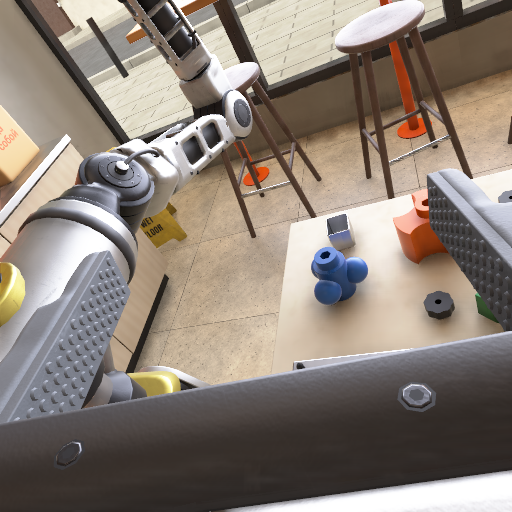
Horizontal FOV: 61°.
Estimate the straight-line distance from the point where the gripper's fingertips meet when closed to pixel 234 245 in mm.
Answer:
2154

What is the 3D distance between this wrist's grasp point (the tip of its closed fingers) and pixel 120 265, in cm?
34.0

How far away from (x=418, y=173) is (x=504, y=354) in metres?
2.178

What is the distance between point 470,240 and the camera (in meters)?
0.112

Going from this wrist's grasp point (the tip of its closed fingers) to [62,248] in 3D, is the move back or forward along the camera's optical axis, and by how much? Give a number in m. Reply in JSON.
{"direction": "forward", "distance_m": 0.261}

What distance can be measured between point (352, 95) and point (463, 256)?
8.737 ft

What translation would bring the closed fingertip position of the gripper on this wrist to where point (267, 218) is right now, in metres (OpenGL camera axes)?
(0.059, 0.197, -2.191)

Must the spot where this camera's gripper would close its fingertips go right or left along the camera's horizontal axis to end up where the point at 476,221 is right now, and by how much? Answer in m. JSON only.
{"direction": "right", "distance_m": 0.052}

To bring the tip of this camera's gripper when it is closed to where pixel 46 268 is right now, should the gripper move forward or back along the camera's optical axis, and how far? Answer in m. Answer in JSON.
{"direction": "forward", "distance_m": 0.241}

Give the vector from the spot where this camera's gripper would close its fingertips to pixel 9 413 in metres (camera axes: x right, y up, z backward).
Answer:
(-0.058, -0.041, 0.057)

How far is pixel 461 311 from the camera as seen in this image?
1.911 ft

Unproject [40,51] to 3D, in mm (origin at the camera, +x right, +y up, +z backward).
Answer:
(-1278, 1213, -2564)

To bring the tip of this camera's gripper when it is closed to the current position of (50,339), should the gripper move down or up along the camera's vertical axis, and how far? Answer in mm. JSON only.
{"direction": "down", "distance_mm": 29}

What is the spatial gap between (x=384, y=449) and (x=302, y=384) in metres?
0.015

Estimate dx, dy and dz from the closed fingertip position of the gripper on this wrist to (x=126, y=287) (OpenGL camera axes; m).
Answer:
(-0.052, -0.018, -0.010)

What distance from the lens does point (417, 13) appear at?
149.1cm

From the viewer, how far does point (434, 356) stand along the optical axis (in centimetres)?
6.1

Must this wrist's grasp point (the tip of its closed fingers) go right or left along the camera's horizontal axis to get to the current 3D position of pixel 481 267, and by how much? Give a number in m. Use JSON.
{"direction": "right", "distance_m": 0.053}

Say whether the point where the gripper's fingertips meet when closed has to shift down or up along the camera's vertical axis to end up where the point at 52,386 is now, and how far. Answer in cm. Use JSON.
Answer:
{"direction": "down", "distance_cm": 4.0}

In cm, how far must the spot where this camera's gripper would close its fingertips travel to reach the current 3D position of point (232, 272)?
200.6
